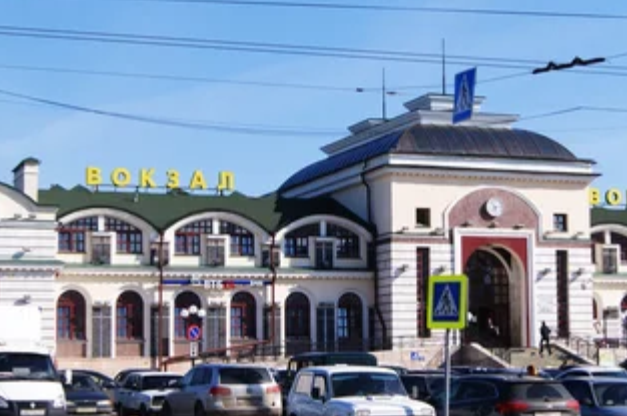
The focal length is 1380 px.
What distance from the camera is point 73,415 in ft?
120

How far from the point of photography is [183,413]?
34.0 metres

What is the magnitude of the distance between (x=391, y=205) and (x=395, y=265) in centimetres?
278

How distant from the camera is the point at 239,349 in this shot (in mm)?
61830

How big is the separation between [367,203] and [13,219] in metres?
17.1

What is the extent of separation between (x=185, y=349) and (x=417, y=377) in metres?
31.8

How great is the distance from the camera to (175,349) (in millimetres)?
61454

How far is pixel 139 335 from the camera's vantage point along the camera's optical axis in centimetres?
6156

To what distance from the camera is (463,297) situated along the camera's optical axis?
23.7 metres

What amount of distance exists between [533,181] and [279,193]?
17.8 metres

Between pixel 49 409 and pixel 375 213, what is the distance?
36569mm

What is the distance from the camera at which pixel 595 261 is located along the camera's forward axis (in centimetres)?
6943

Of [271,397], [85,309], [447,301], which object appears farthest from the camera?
[85,309]

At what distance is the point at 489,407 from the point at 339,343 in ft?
129

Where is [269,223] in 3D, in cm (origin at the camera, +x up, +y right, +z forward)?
(-69, -202, 6400)

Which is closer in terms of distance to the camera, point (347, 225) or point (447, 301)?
point (447, 301)

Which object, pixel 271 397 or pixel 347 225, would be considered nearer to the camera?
pixel 271 397

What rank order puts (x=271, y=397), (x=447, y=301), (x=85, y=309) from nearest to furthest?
(x=447, y=301)
(x=271, y=397)
(x=85, y=309)

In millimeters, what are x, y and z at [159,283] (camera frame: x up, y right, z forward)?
(-3285, -6719, 61043)

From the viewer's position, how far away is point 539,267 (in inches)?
2587

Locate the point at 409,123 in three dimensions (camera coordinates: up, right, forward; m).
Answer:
(4.24, 4.78, 68.73)

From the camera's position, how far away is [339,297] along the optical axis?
64544mm

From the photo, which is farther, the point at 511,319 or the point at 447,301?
the point at 511,319
